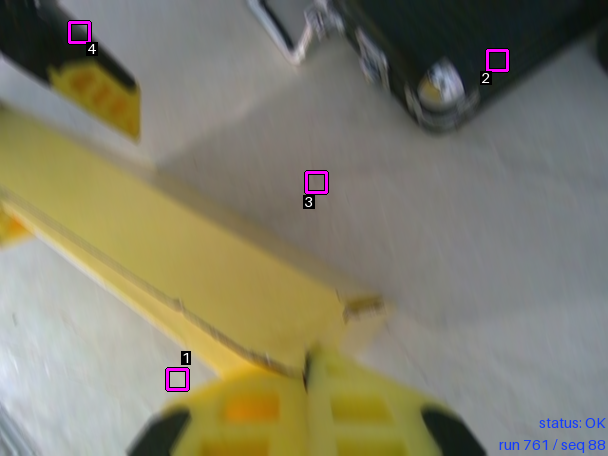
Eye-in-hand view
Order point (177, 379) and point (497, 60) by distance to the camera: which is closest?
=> point (497, 60)
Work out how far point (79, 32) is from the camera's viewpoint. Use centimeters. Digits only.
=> 14.9
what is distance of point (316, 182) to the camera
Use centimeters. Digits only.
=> 24.9
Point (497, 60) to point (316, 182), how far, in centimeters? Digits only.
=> 12.2
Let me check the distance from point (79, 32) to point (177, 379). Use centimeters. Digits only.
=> 21.6
